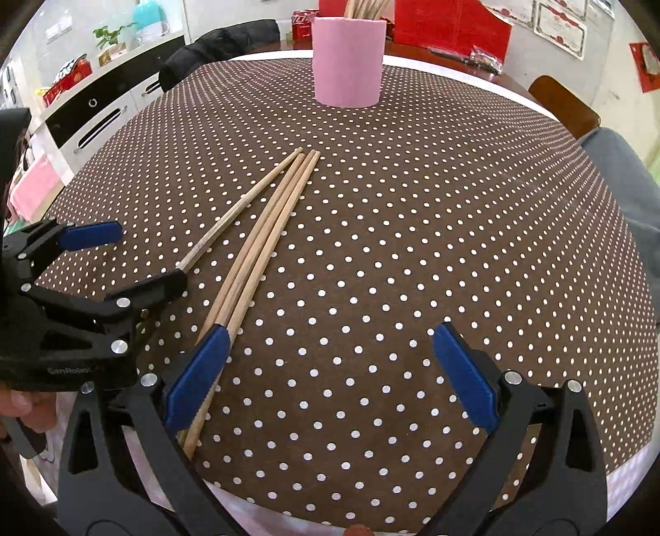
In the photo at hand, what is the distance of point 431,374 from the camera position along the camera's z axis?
10.8 centimetres

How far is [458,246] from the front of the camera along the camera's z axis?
150mm

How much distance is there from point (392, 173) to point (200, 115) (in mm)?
263

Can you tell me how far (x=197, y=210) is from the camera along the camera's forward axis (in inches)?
6.66

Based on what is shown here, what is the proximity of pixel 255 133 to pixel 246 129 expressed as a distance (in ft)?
0.06

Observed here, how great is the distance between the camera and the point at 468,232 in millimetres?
156

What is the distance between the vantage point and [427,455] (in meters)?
0.08

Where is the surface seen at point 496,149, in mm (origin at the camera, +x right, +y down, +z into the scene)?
(181, -115, 219)

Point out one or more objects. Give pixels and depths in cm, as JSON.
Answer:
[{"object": "single chopstick", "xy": [236, 209], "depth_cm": 16.5}, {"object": "bundled chopsticks", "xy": [268, 231], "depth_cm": 15.4}]

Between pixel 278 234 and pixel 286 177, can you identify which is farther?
pixel 286 177

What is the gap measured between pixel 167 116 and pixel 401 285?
0.39 meters

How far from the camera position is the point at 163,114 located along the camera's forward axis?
28.9 cm

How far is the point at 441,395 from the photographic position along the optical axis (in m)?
0.10

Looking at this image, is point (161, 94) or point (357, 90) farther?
point (161, 94)

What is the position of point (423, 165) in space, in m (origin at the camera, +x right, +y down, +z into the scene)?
(0.078, -0.075, 0.196)

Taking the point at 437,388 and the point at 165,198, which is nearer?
the point at 437,388

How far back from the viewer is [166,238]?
0.16 meters

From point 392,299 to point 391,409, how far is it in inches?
2.27
